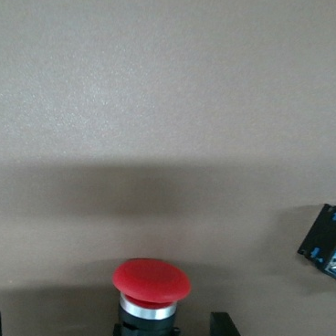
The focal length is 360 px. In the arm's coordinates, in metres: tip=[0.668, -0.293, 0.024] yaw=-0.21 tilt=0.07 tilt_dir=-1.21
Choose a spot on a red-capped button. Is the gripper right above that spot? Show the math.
Red-capped button: pixel (149, 306)
Spot straight below the gripper: (107, 287)
Gap right in the picture ≈ 0.021 m
Gap up in the picture ≈ 0.002 m
Picture right, in the arm's axes = (cos(yaw), sin(yaw)) = (cos(-0.21), sin(-0.21)) = (0.978, -0.208)
Picture up, in the arm's axes = (-sin(yaw), cos(yaw)) = (0.208, 0.978)
Move = gap right × picture right + gap up × picture up = 0.021 × (0.978, -0.208) + 0.002 × (0.208, 0.978) = (0.021, -0.002) m
Target = tip + move = (0.668, -0.293) + (0.021, -0.002) = (0.689, -0.295) m
Distance to move = √(0.021² + (-0.002)²) = 0.021 m
Lined up (within 0.02 m)? 0.021 ≥ 0.02, so no
